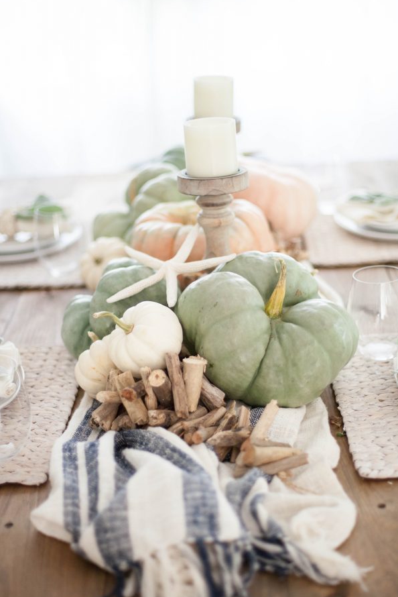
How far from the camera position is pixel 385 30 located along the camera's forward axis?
3898mm

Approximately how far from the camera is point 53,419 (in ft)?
4.04

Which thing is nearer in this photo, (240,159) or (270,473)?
(270,473)

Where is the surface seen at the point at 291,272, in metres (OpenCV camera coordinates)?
(0.17, -0.05, 1.22)

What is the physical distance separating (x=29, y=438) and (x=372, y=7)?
3512 mm

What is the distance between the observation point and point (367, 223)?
197 cm

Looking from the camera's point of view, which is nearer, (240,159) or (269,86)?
(240,159)

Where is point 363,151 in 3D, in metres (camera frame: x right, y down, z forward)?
(1.04, -0.93, 4.22)

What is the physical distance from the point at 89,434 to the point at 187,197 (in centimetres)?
94

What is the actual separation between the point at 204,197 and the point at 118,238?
59 cm

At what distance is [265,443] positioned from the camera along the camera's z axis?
1.05 meters

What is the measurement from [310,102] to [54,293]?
2.82 meters

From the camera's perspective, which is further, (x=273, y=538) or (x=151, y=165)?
(x=151, y=165)

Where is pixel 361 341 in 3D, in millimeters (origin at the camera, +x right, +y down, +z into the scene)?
(337, 90, 1376)

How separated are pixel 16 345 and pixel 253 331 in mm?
656

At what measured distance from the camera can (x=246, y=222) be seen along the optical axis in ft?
5.59

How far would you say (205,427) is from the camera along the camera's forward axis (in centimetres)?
109

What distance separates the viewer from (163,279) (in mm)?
1318

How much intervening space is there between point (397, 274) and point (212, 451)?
51 centimetres

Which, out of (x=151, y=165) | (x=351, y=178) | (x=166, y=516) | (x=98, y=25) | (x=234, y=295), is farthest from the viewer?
(x=98, y=25)

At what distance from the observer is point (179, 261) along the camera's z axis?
1.29 meters

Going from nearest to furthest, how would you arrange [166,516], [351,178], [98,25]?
[166,516] → [351,178] → [98,25]

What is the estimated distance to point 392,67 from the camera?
4.00m
